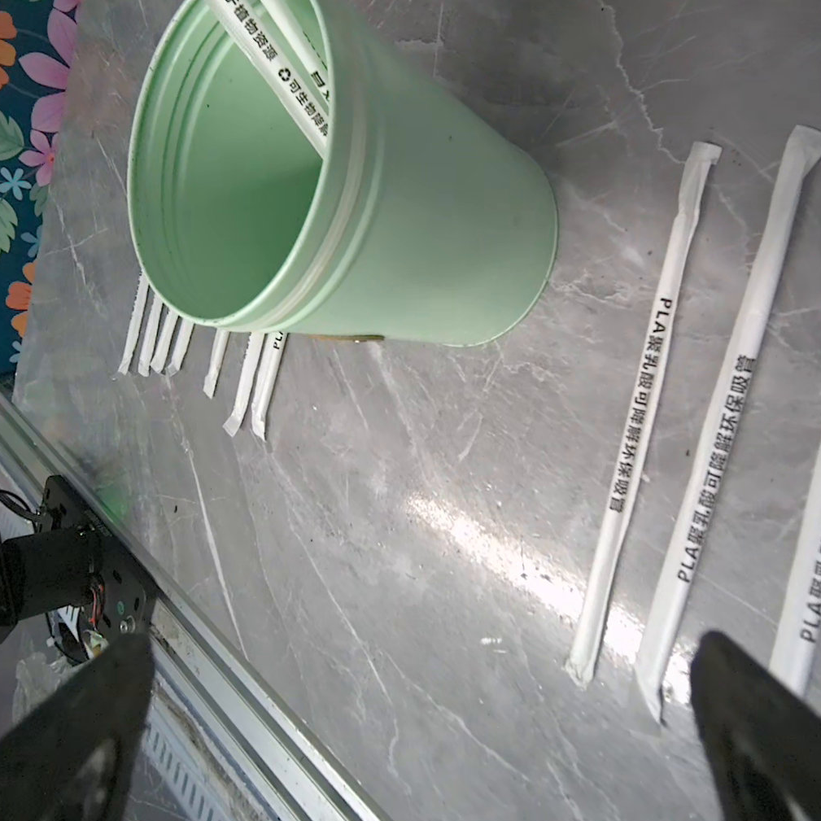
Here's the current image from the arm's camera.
The gripper's remaining advance to be level with the straws seen at [735, 417] is one hundred twenty-three millimetres.
The off-center distance of the straws seen at [735, 417] from the gripper centerline is one hundred thirty millimetres right.
